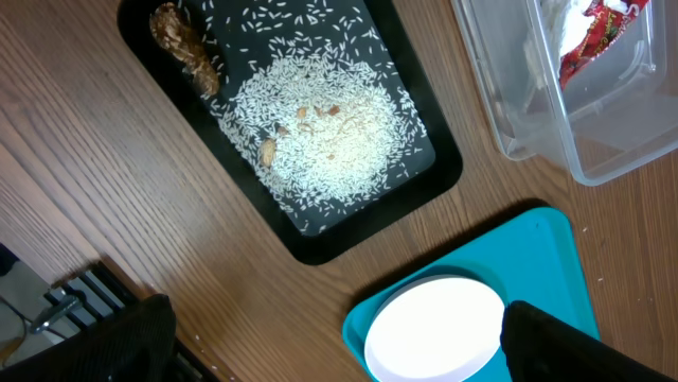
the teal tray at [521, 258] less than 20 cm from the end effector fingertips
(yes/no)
no
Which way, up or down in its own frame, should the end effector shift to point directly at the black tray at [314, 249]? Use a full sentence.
In gripper coordinates, pointing straight at the black tray at [314, 249] requires the gripper to move down.
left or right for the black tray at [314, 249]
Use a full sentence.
Relative to the end effector, the black tray at [314, 249] falls on the left.
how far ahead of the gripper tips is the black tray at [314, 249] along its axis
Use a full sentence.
Counting only the direction the gripper points, the black tray at [314, 249] is ahead of the jaw tips by 23.0 cm.
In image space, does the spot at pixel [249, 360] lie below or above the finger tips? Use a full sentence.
In the photo, the spot at pixel [249, 360] is below the finger tips.
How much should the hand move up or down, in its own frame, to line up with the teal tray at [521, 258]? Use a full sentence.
The up/down offset of the teal tray at [521, 258] from the tool axis, in the tool frame, is 19.2 cm down.
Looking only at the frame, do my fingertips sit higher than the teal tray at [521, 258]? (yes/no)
No.
